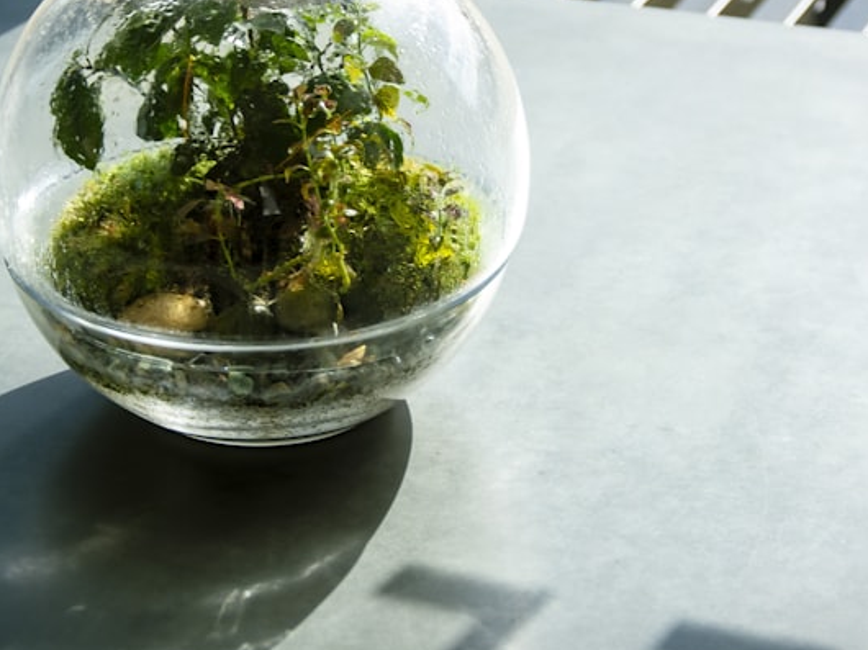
the glass bowl rim at (254, 346) vs the green leaf at (77, 117), which is bigger irl
Tell me briefly. my pick is the glass bowl rim
Report the depth value at the glass bowl rim at (254, 346). Tell me briefly. Depth: 112.6 centimetres.
